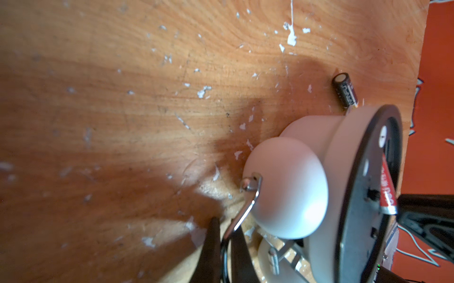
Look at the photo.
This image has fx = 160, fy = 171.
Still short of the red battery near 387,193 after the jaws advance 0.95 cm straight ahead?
Yes
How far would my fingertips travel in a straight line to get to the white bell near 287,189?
It measures 44 mm.
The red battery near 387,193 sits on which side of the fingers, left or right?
Pretty sure it's right.
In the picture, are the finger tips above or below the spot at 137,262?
In the picture, the finger tips are above the spot at 137,262.
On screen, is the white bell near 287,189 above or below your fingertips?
The white bell near 287,189 appears above the fingertips in the shot.
